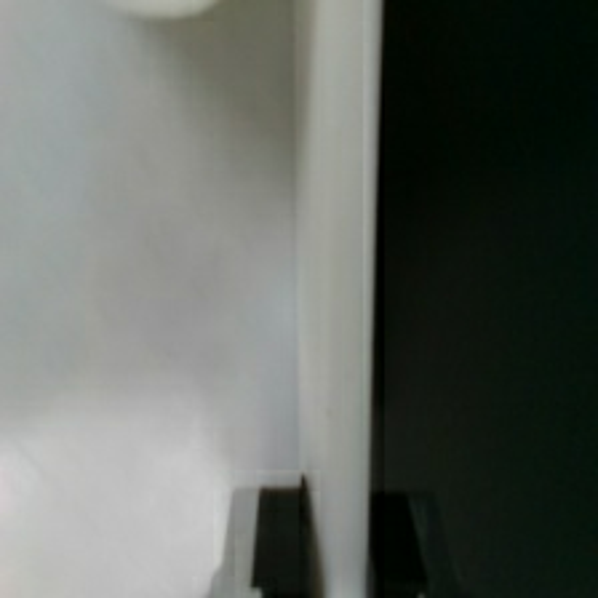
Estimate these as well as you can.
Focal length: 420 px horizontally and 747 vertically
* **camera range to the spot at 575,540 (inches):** 5.2
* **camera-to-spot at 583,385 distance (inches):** 4.8
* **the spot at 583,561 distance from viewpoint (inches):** 5.3
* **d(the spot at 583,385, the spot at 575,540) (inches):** 1.2
